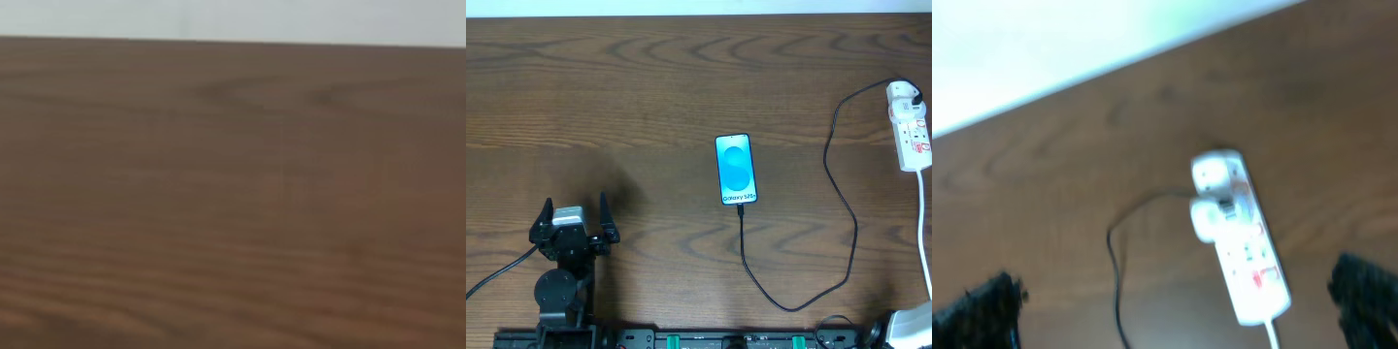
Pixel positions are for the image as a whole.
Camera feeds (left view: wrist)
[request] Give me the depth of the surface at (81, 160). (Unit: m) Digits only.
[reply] 0.445
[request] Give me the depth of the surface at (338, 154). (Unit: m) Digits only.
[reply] 0.466
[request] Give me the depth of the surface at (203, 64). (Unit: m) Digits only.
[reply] 0.577
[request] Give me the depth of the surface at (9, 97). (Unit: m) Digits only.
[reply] 0.516
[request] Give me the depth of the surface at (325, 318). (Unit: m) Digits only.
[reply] 0.342
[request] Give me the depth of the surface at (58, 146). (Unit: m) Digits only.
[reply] 0.459
